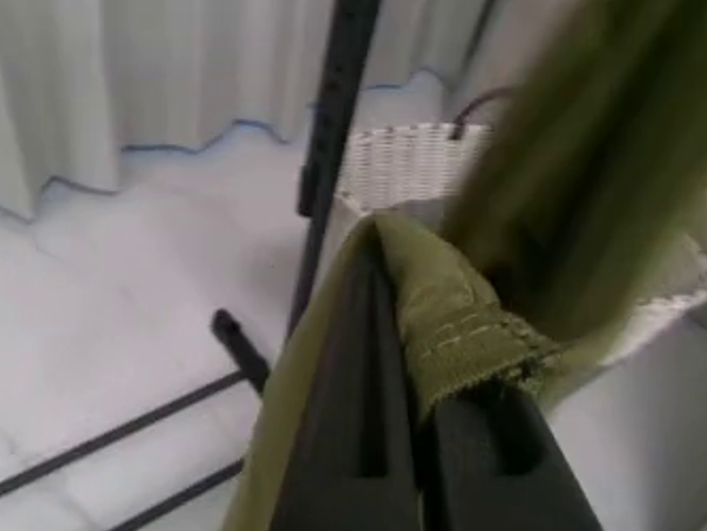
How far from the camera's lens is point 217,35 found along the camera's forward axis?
137.5 cm

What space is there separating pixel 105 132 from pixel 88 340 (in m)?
0.40

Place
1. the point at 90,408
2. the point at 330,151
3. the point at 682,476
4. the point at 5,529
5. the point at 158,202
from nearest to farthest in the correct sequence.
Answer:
the point at 330,151, the point at 5,529, the point at 90,408, the point at 682,476, the point at 158,202

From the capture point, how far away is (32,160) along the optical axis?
1234 mm

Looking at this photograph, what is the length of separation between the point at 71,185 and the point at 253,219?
14.83 inches

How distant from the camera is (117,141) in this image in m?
1.32

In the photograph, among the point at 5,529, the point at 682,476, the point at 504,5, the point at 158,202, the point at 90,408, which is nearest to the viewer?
the point at 5,529

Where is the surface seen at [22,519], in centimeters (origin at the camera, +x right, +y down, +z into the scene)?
(-46.8, 36.0, 94.8)

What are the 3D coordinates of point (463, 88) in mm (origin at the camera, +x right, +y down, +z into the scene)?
(280, -444, 1740)

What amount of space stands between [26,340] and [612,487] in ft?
3.36

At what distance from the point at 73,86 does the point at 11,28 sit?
0.16 m

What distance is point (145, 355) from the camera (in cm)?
116.8

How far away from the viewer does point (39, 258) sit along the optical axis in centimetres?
126.0

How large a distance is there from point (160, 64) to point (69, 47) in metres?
0.21

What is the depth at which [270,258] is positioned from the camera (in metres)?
1.38

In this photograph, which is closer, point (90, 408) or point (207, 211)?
point (90, 408)

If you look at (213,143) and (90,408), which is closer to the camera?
(90,408)

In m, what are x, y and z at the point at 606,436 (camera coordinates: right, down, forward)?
(0.456, 0.309, 1.236)

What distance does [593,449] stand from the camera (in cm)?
121.0

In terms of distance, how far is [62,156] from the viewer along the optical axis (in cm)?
131.5

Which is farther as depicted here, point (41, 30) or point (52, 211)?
point (52, 211)

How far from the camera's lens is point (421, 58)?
1876 millimetres

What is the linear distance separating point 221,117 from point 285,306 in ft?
1.68
